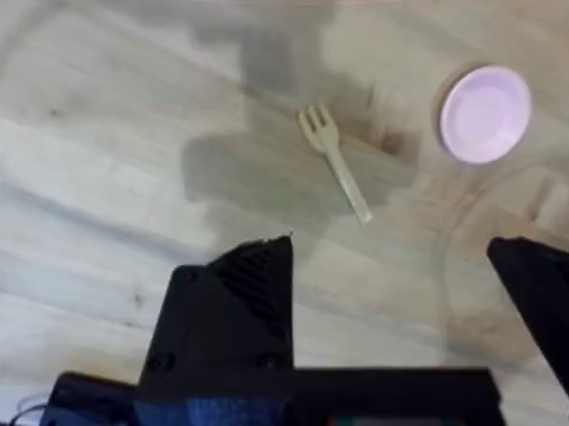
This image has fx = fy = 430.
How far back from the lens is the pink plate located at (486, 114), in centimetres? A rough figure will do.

36 centimetres

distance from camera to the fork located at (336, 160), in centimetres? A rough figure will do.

35 centimetres

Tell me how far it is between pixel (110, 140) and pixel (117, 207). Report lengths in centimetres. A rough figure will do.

5 centimetres

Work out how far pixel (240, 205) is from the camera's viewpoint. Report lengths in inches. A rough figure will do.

14 inches

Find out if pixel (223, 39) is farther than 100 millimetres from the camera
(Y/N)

Y

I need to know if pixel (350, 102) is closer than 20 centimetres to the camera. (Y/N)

N

